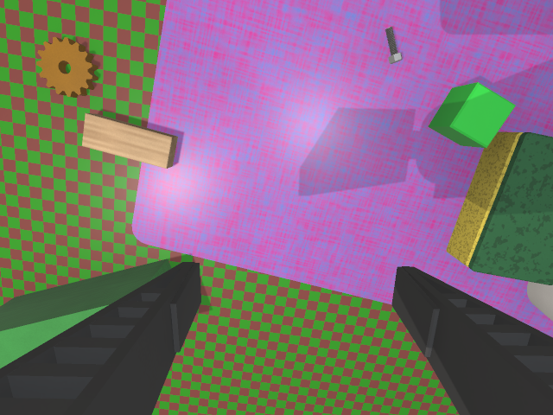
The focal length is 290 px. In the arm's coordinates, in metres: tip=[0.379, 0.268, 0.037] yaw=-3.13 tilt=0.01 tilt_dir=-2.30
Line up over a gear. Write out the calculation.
Gear: pixel (58, 63)
Where the gripper would land: (286, 208)
Offset right in the picture ≈ -0.158 m
Offset up in the picture ≈ 0.101 m
Picture right, in the arm's axes = (cos(yaw), sin(yaw)) = (cos(-3.13), sin(-3.13)) = (-1.000, -0.012)
Picture up, in the arm's axes = (-sin(yaw), cos(yaw)) = (0.012, -1.000)
Move = offset right × picture right + offset up × picture up = -0.158 × (-1.000, -0.012) + 0.101 × (0.012, -1.000) = (0.159, -0.099) m
Goal = tip + move = (0.379, 0.268) + (0.159, -0.099) = (0.538, 0.169) m
Distance to move = √(0.159² + (-0.099)²) = 0.187 m
Lined up before moving (within 0.02 m)? 0.187 ≥ 0.02, so no
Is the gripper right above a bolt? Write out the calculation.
Bolt: pixel (392, 47)
Where the gripper would land: (286, 208)
Offset right in the picture ≈ 0.068 m
Offset up in the picture ≈ 0.115 m
Picture right, in the arm's axes = (cos(yaw), sin(yaw)) = (cos(-3.13), sin(-3.13)) = (-1.000, -0.012)
Picture up, in the arm's axes = (-sin(yaw), cos(yaw)) = (0.012, -1.000)
Move = offset right × picture right + offset up × picture up = 0.068 × (-1.000, -0.012) + 0.115 × (0.012, -1.000) = (-0.067, -0.116) m
Goal = tip + move = (0.379, 0.268) + (-0.067, -0.116) = (0.312, 0.152) m
Distance to move = √((-0.067)² + (-0.116)²) = 0.134 m
Lined up (within 0.02 m)? 0.134 ≥ 0.02, so no
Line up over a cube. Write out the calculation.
Cube: pixel (472, 115)
Where the gripper would land: (286, 208)
Offset right in the picture ≈ 0.115 m
Offset up in the picture ≈ 0.072 m
Picture right, in the arm's axes = (cos(yaw), sin(yaw)) = (cos(-3.13), sin(-3.13)) = (-1.000, -0.012)
Picture up, in the arm's axes = (-sin(yaw), cos(yaw)) = (0.012, -1.000)
Move = offset right × picture right + offset up × picture up = 0.115 × (-1.000, -0.012) + 0.072 × (0.012, -1.000) = (-0.114, -0.073) m
Goal = tip + move = (0.379, 0.268) + (-0.114, -0.073) = (0.265, 0.195) m
Distance to move = √((-0.114)² + (-0.073)²) = 0.135 m
Lined up before moving (within 0.02 m)? 0.135 ≥ 0.02, so no
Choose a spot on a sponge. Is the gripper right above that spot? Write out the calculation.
Sponge: pixel (509, 210)
Where the gripper would land: (286, 208)
Offset right in the picture ≈ 0.148 m
Offset up in the picture ≈ 0.010 m
Picture right, in the arm's axes = (cos(yaw), sin(yaw)) = (cos(-3.13), sin(-3.13)) = (-1.000, -0.012)
Picture up, in the arm's axes = (-sin(yaw), cos(yaw)) = (0.012, -1.000)
Move = offset right × picture right + offset up × picture up = 0.148 × (-1.000, -0.012) + 0.010 × (0.012, -1.000) = (-0.148, -0.012) m
Goal = tip + move = (0.379, 0.268) + (-0.148, -0.012) = (0.231, 0.256) m
Distance to move = √((-0.148)² + (-0.012)²) = 0.148 m
Lined up (within 0.02 m)? 0.148 ≥ 0.02, so no
